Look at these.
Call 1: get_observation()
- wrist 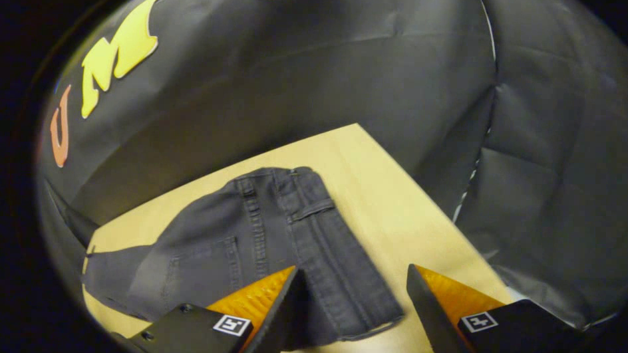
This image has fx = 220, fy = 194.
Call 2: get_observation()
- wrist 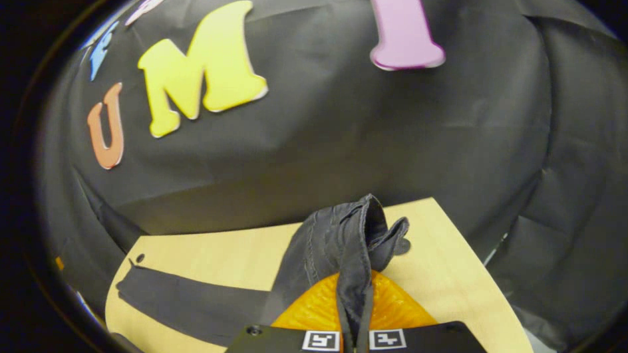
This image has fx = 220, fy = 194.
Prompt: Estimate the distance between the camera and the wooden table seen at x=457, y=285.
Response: 9.8 in

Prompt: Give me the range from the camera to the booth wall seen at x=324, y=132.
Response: 16.7 in

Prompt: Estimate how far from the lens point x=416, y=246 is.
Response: 14.3 in

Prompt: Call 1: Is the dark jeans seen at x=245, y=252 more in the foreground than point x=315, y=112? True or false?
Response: true

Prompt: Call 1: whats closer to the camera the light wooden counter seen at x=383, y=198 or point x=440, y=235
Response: point x=440, y=235

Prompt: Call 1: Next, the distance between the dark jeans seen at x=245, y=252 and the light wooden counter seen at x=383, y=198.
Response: 6.3 in

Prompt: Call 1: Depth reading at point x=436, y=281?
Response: 3.9 in

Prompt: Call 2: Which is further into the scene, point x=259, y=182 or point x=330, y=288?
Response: point x=259, y=182

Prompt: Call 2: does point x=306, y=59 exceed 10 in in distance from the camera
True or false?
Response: true

